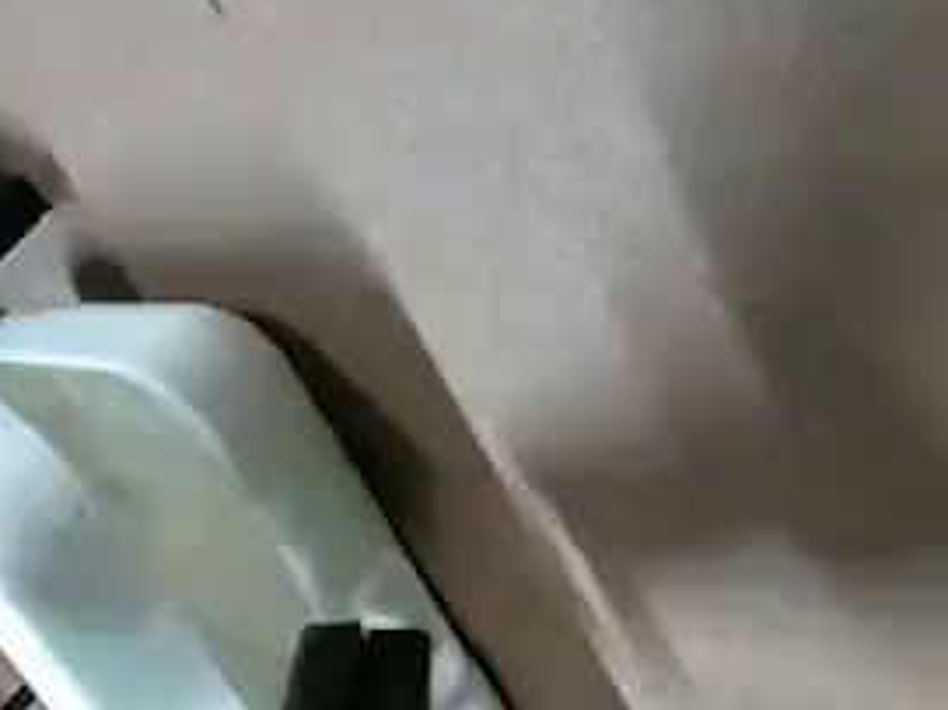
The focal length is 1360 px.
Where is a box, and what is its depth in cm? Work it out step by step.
Pixel: (131, 487)
Endpoints: (43, 705), (366, 489)
Apparent size = √((366 - 43)² + (705 - 489)²) = 389 px
Real size ≈ 4.9 cm
Depth = focal length × real size / apparent size = 1360 × 4.9 / 389 = 17.1 cm
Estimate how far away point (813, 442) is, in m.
0.12
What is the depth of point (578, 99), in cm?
11.1
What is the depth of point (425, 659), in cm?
13.9
